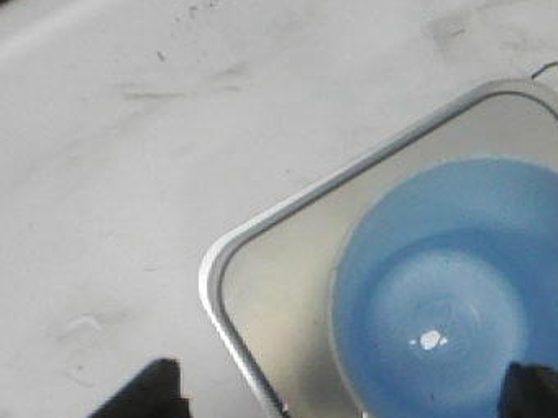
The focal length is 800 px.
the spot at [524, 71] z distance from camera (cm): 31.5
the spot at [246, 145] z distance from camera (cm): 31.4
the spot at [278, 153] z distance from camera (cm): 31.2
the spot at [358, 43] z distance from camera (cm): 32.1
